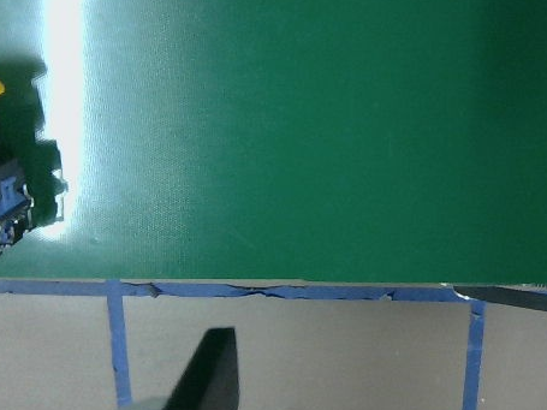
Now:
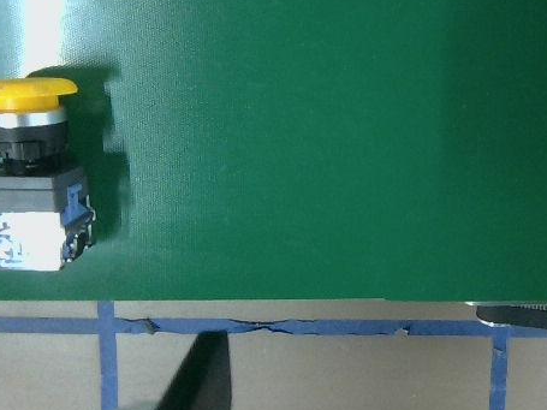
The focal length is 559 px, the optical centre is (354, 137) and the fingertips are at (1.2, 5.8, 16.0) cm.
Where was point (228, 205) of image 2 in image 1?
[211, 194]
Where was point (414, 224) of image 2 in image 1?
[395, 213]
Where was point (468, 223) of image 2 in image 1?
[447, 213]
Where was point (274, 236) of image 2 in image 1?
[258, 223]
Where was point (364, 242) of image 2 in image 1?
[346, 229]
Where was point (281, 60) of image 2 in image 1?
[268, 61]
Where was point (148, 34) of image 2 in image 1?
[137, 36]
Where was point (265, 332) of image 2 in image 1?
[259, 296]
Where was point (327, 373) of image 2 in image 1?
[317, 332]
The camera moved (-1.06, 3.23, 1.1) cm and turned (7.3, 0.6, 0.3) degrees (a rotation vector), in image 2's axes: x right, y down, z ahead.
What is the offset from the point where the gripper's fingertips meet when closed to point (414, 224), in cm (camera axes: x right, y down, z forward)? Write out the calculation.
In image 1: (395, 213)
Lens distortion: small
With the camera's turn undone = (395, 213) rotated by (-7.3, -0.6, -0.3) degrees = (391, 287)
Parallax in y = 287 − 224 = 63 px
Pixels from centre = 287 − 137 = 150 px
Depth = (focal length × move down − pixels from centre × move ahead) / parallax = (559 × 3.23 − 150 × 1.1) / 63 = (1805.57 − 165) / 63 = 1640.57 / 63 = 26.0 cm
Right of the camera = (x − centre x) × depth / focal length = (414 − 354) × 26.0 / 559 = 2.8 cm
Down from the camera = (y − centre y) × depth / focal length = (224 − 137) × 26.0 / 559 = 4.0 cm
Offset = (right, down, depth) − fingertips = (2.8, 4.0, 26.0) − (1.2, 5.8, 16.0) = (1.6, -1.8, 10.0) cm
Would closing now pinch that exact spot? no
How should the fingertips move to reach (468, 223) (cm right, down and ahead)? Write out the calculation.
In image 1: (447, 213)
Lens distortion: small
With the camera's turn undone = (447, 213) rotated by (-7.3, -0.6, -0.3) degrees = (444, 287)
Parallax in y = 287 − 223 = 64 px
Pixels from centre = 287 − 137 = 150 px
Depth = (focal length × move down − pixels from centre × move ahead) / parallax = (559 × 3.23 − 150 × 1.1) / 64 = (1805.57 − 165) / 64 = 1640.57 / 64 = 25.6 cm
Right of the camera = (x − centre x) × depth / focal length = (468 − 354) × 25.6 / 559 = 5.2 cm
Down from the camera = (y − centre y) × depth / focal length = (223 − 137) × 25.6 / 559 = 3.9 cm
Offset = (right, down, depth) − fingertips = (5.2, 3.9, 25.6) − (1.2, 5.8, 16.0) = (4.0, -1.9, 9.6) cm
Would closing now pinch that exact spot? no
